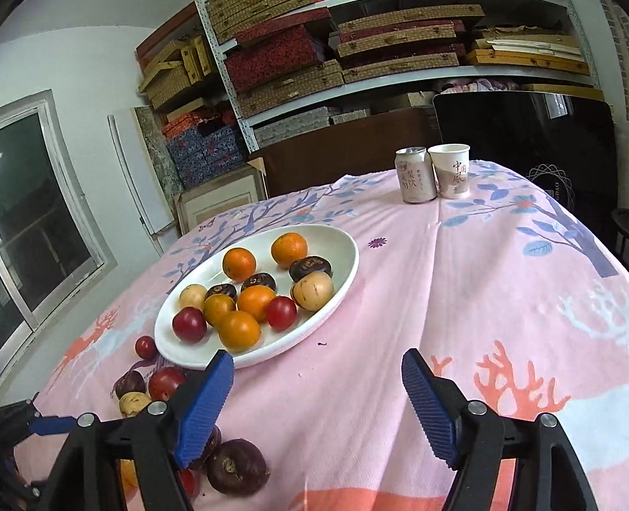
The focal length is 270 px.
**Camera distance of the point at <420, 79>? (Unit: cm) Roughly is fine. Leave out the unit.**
96

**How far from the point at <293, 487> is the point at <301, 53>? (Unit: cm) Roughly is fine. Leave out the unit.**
132

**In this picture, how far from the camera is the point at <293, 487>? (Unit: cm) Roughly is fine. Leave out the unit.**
12

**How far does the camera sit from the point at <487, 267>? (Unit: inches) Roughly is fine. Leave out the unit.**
9

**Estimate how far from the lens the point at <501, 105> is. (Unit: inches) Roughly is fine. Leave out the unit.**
31

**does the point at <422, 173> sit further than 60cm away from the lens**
Nope

